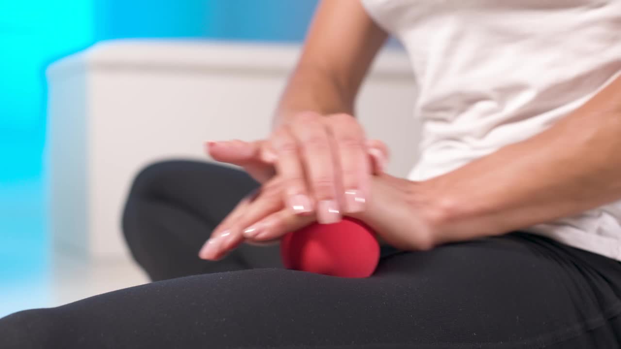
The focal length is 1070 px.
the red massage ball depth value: 69.5 centimeters
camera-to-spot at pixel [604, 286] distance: 70.7 centimeters
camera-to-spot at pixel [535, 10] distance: 79.0 centimeters
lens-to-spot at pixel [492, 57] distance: 81.3 centimeters
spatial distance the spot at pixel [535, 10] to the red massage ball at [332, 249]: 24.6 centimeters
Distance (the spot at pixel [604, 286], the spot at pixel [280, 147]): 23.3 centimeters
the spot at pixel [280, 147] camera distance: 71.9 centimeters
